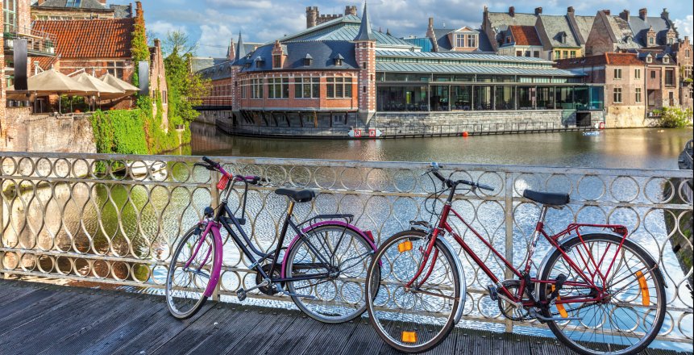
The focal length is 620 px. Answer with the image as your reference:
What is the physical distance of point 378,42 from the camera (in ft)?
173

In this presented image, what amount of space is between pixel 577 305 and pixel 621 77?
60.0 m

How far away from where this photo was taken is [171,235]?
13469 mm

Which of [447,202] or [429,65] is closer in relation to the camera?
[447,202]

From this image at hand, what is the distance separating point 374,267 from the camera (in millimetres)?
3490

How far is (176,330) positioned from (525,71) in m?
53.1

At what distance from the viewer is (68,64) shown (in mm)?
29922

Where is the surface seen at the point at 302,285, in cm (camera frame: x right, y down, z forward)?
(-28, 68, 395)

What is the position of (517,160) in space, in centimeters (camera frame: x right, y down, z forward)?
(804, -82, 2934)

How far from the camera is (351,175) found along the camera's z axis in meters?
25.8

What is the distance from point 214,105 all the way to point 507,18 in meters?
33.7

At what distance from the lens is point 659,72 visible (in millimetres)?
61094

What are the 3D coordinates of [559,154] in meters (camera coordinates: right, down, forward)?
(11.02, -1.19, 32.28)

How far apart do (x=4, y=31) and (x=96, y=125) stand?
14.9ft

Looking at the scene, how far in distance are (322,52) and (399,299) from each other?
38780mm

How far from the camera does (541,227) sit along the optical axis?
10.7ft

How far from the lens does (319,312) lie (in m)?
3.95

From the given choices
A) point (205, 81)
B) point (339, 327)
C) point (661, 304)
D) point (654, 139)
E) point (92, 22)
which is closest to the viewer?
point (661, 304)

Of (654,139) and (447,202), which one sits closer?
(447,202)

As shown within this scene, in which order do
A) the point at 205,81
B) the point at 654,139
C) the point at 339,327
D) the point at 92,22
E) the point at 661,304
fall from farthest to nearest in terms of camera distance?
the point at 205,81, the point at 654,139, the point at 92,22, the point at 339,327, the point at 661,304

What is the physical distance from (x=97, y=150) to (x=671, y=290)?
1947cm

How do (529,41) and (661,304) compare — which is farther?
(529,41)

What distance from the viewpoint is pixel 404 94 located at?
159 feet
